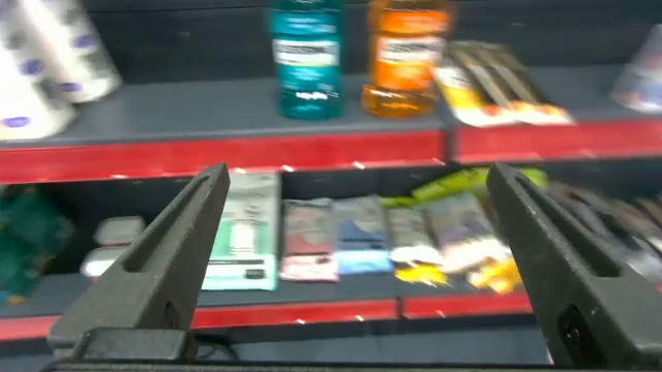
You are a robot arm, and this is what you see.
Q: closer one? pixel (390, 65) / pixel (438, 196)
A: pixel (390, 65)
Q: Depth reading at pixel (143, 57) in mm? Leave out the unit.
A: 562
Q: dist pixel (241, 128) to pixel (288, 249) in mm? Leave out the unit.
A: 373
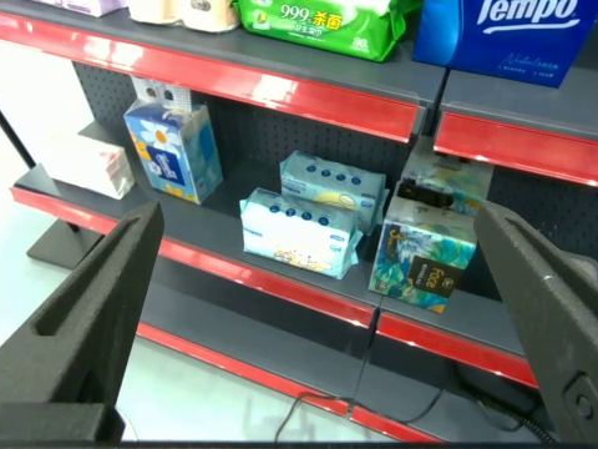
Q: closer one? pixel (591, 389) / pixel (153, 117)
A: pixel (591, 389)
Q: Depth reading at pixel (503, 33) in mm? Leave out the unit.
A: 414
Q: dist pixel (555, 24) to pixel (6, 284) in mm? Leave out the unit.
A: 1575
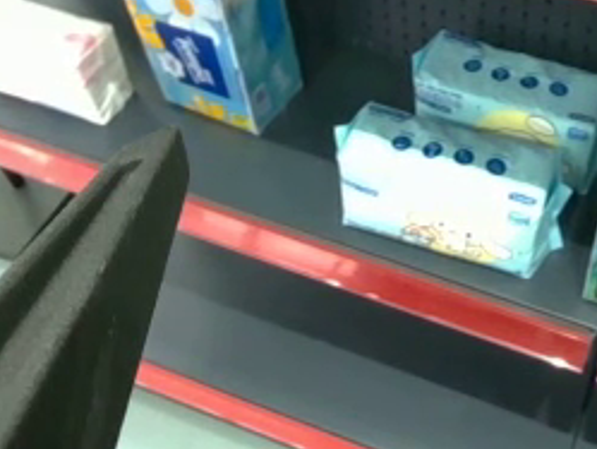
Q: closer one? pixel (461, 164) / pixel (487, 361)
A: pixel (461, 164)
Q: Depth reading at pixel (123, 22) in mm? Leave out the unit.
A: 1014
Q: dist pixel (487, 361) to pixel (449, 344) in mm? Leave out the unit.
A: 58
